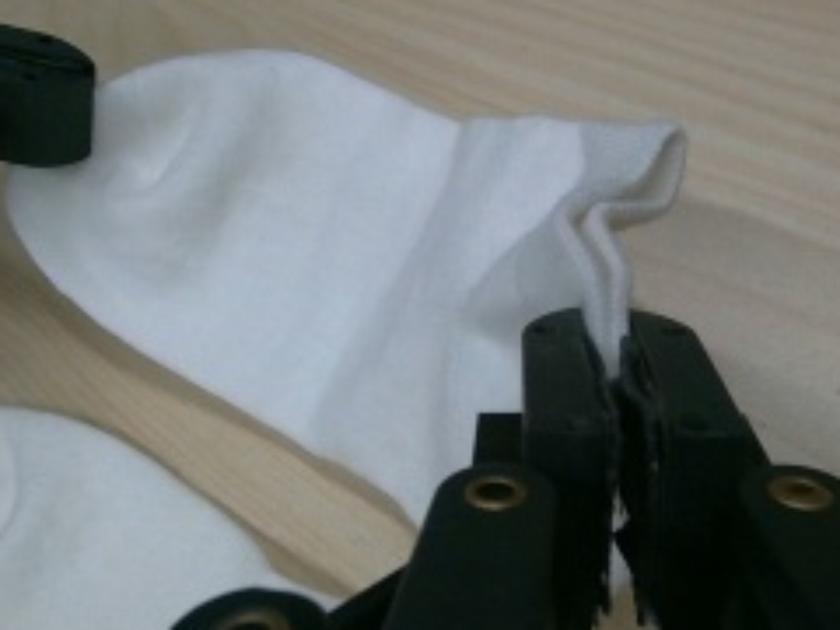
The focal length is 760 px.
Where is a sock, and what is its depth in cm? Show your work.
Location: (320, 243)
Endpoints: (295, 440), (362, 82)
Size in the image = √((362 - 295)² + (440 - 82)²) = 364 px
Actual size ≈ 8.7 cm
Distance from the camera = focal length · actual size / size in the image = 760 · 8.7 / 364 = 18.2 cm
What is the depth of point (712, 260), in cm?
16.5
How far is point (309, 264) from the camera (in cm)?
17.7
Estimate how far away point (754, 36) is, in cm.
19.0
